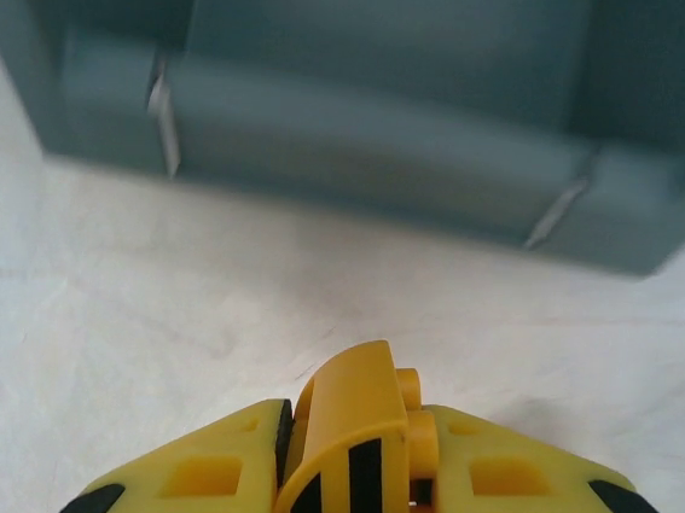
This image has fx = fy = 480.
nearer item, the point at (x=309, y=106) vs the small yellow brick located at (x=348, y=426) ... The small yellow brick located at (x=348, y=426).
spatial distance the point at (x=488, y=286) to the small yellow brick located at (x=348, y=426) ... 0.109 m.
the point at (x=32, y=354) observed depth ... 0.159 m.
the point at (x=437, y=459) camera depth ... 0.063 m.
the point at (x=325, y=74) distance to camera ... 0.155 m.
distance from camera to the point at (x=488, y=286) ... 0.160 m.
